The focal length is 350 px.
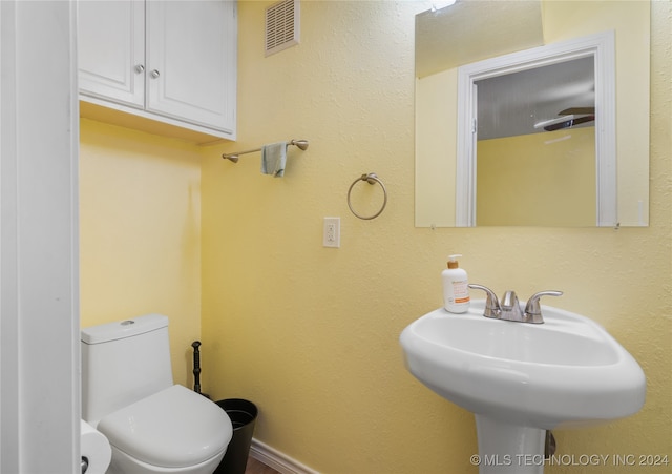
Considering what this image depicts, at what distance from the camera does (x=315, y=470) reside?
1.47m

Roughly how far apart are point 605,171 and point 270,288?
4.33 ft

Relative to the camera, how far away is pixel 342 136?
1396mm

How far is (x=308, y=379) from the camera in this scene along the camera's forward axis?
1495mm

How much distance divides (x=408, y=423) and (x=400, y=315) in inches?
15.0

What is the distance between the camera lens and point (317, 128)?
1470 millimetres

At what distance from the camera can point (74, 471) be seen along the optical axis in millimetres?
341

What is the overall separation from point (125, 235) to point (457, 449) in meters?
1.66

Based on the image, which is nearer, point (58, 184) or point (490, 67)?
point (58, 184)

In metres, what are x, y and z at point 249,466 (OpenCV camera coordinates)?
(-0.40, 1.06, 1.60)

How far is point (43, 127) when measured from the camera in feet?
1.03

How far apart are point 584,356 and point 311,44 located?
4.87 feet

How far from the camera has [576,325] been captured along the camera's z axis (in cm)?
92

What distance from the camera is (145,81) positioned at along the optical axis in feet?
4.63

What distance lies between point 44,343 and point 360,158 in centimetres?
117

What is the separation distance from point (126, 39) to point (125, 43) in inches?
0.7

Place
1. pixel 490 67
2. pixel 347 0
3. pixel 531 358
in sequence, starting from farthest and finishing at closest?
pixel 347 0 > pixel 490 67 > pixel 531 358

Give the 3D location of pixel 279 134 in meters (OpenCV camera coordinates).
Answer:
(-0.26, -0.47, 1.59)

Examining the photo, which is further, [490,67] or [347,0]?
[347,0]

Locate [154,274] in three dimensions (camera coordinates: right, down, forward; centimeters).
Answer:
(-92, 19, 177)

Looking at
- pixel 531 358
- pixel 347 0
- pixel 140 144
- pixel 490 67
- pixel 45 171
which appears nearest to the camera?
pixel 45 171

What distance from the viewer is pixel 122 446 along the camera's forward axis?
1.15 m
